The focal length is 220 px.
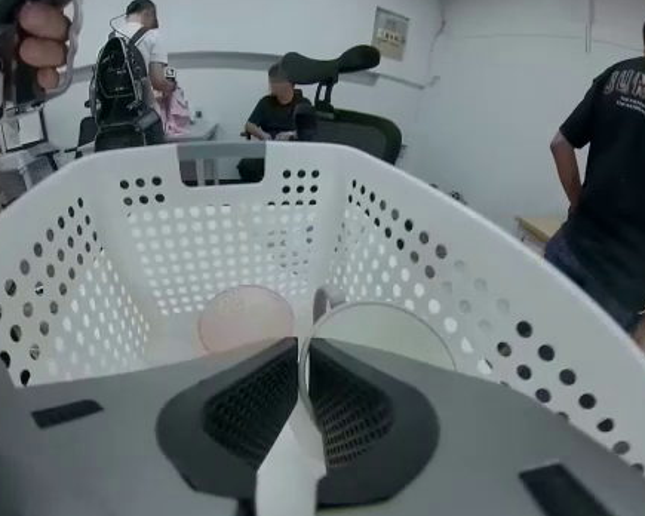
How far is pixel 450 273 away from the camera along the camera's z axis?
13.6cm

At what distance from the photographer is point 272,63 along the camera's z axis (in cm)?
178.1

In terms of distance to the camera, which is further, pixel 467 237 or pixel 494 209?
pixel 494 209

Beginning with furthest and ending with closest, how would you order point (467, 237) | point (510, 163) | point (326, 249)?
point (510, 163), point (326, 249), point (467, 237)

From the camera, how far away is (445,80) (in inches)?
81.30

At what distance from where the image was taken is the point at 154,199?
17.4cm

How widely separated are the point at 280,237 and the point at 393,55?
306.1cm

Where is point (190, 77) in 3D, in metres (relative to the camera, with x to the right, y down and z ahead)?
(-1.345, -1.818, 1.622)

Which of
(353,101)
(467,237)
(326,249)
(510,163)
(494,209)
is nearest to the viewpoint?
(467,237)

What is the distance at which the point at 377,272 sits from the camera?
0.210 metres

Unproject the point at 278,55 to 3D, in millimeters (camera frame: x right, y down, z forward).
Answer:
(-433, -2073, 1728)

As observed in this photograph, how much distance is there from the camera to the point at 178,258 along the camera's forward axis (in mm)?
220

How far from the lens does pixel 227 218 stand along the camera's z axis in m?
0.218

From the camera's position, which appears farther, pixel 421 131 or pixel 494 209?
pixel 421 131

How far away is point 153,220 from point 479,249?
26.7cm

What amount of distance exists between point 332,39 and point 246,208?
2.720 metres

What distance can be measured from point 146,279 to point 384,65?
121.47 inches

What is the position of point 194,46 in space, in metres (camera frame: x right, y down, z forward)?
(-1.228, -2.028, 1.401)

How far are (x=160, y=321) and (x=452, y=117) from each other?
3097 millimetres

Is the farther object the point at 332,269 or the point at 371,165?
the point at 332,269

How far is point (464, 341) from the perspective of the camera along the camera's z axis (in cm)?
13.1

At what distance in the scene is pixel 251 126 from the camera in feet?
5.320

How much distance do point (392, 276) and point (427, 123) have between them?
3.208 metres
